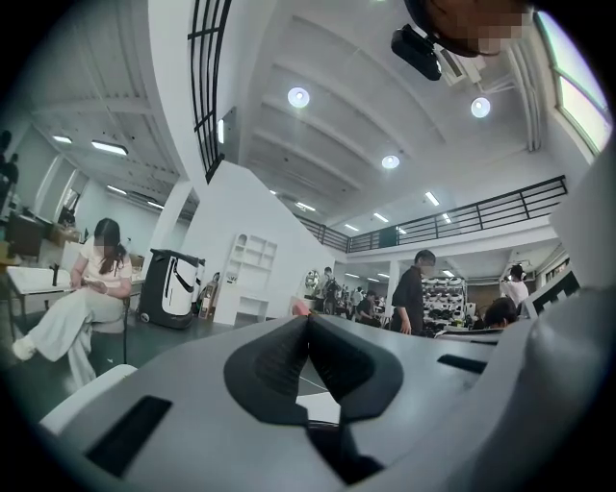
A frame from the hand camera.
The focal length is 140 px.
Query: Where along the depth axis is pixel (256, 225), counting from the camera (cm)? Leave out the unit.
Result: 345
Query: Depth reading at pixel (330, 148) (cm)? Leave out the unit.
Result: 508
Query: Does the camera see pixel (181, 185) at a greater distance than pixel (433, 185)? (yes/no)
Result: No.
